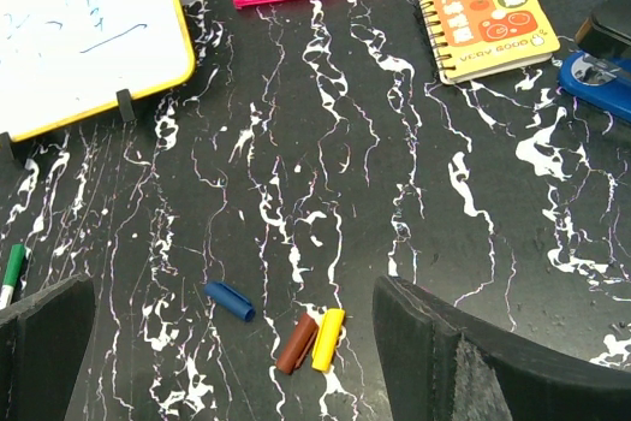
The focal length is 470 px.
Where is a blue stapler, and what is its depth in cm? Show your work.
Pixel: (602, 75)
Endpoints: (600, 4), (600, 107)
Size in the image = 107 - 4 = 103 px
Actual size ≈ 6.6 cm
Distance from the camera = focal length × actual size / size in the image = 470 × 6.6 / 103 = 30.1 cm
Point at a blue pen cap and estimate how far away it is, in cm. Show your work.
Pixel: (221, 292)
Endpoints: (206, 284), (254, 315)
Size in the image = √((254 - 206)² + (315 - 284)²) = 57 px
Actual size ≈ 4.3 cm
Distance from the camera = focal length × actual size / size in the image = 470 × 4.3 / 57 = 35.5 cm
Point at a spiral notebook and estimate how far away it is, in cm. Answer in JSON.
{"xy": [488, 27], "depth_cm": 36.4}
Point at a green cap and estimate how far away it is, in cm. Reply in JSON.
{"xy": [18, 250], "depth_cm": 45.2}
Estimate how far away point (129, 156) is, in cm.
46.3
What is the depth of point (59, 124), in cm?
48.1
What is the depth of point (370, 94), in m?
0.391
